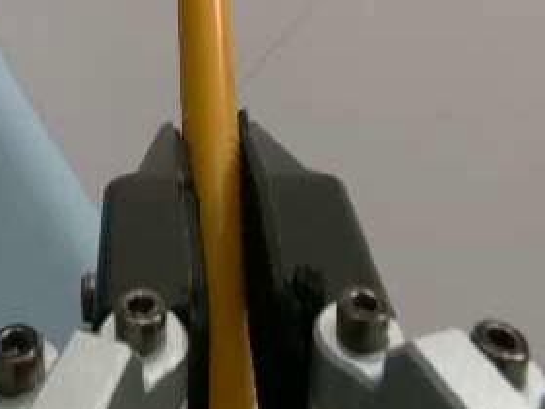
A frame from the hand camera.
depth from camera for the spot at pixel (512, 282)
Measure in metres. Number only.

0.739

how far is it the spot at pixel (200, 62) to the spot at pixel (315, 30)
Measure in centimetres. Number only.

67.0

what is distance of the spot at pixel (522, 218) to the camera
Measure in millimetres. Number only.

753

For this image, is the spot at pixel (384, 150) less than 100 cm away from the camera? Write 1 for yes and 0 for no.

1

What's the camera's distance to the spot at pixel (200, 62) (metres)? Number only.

0.128

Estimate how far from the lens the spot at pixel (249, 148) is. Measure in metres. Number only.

0.123

